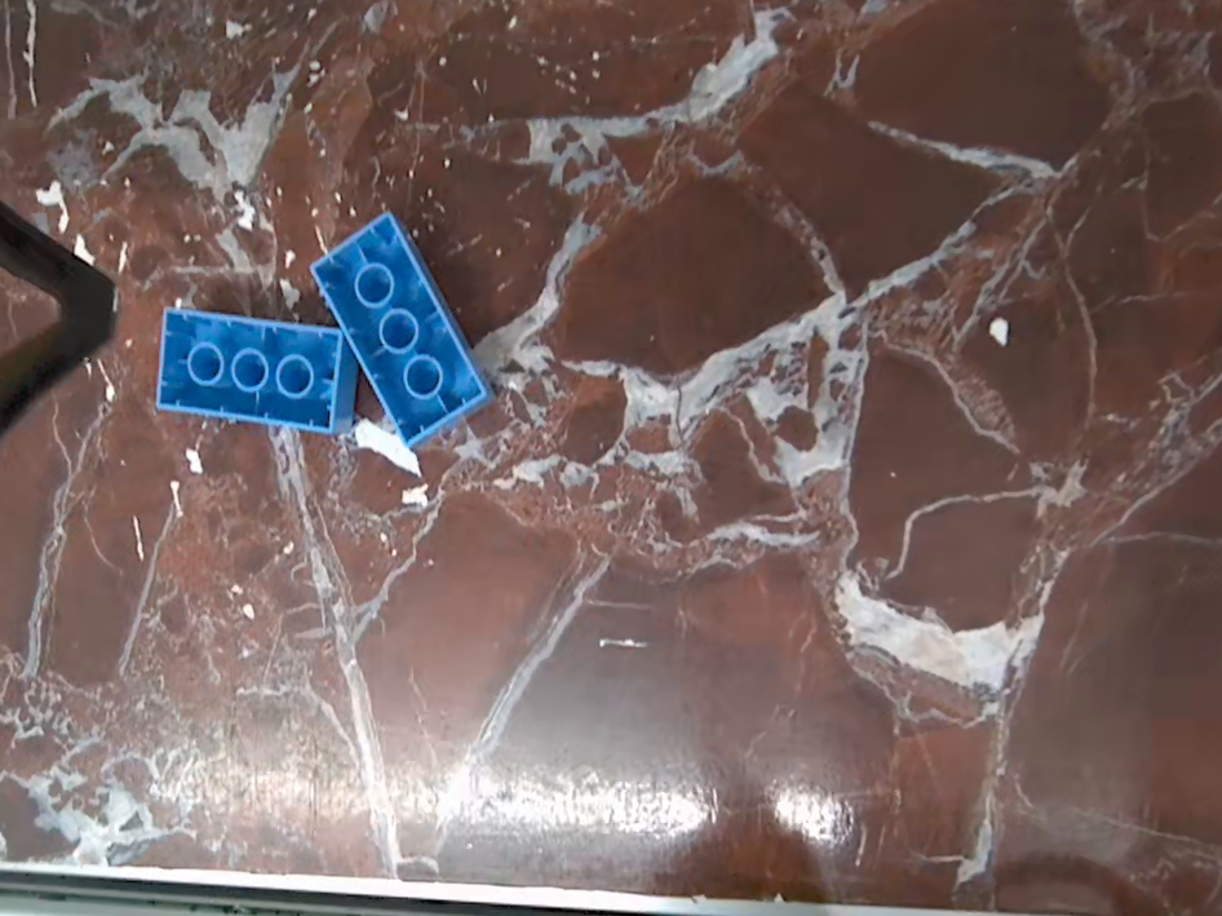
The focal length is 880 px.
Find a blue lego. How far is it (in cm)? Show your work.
Pixel: (372, 277)
Edges: (357, 353), (446, 306)
Span in pixels = √((446 - 357)² + (353 - 306)²) = 101 px
Physical span ≈ 3.3 cm
Distance from the camera = focal length · physical span / span in pixels = 880 · 3.3 / 101 = 28.8 cm
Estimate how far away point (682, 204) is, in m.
0.286
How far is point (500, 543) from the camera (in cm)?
30.6
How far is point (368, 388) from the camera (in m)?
0.309
